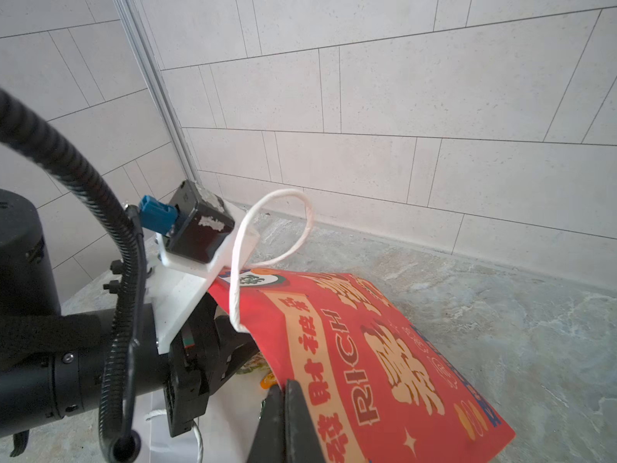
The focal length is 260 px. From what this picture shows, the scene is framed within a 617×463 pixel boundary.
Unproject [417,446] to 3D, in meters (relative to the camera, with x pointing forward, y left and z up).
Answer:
(0.123, -0.051, -0.095)

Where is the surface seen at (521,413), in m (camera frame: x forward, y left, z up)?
(0.319, -0.250, -0.201)

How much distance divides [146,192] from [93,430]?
569 millimetres

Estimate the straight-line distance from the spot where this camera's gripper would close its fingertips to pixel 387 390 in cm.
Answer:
6.8

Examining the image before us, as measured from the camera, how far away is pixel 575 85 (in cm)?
35.8

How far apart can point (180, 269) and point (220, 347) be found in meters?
0.073

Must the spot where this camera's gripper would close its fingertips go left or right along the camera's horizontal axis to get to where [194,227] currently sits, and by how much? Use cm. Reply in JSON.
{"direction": "left", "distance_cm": 5.5}

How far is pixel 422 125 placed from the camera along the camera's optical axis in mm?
454

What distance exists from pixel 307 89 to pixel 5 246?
19.66 inches

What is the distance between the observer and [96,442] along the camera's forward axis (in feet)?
1.052

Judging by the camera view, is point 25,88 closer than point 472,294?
No

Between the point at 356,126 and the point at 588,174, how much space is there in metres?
0.331

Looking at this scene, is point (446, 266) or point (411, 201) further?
point (411, 201)

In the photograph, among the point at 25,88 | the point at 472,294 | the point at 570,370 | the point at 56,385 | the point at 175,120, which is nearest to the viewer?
the point at 56,385

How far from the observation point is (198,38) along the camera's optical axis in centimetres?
56.2

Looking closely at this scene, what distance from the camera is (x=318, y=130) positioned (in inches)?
21.46

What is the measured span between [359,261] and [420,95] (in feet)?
0.927

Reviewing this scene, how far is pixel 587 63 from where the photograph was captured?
34.5 centimetres

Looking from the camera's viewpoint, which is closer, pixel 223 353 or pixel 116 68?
pixel 223 353

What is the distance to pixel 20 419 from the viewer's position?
125mm

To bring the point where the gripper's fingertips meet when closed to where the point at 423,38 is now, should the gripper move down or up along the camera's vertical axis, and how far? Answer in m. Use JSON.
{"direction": "up", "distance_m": 0.308}

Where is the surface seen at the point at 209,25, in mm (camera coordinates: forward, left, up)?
(536, 206, 392)

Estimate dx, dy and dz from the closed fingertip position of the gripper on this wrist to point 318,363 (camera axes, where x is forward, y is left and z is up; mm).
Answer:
(25, -12, -1)

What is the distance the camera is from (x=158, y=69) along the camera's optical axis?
66.4cm

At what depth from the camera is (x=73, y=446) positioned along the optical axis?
12.52 inches

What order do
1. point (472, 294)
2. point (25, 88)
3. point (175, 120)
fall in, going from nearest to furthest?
point (472, 294) < point (25, 88) < point (175, 120)
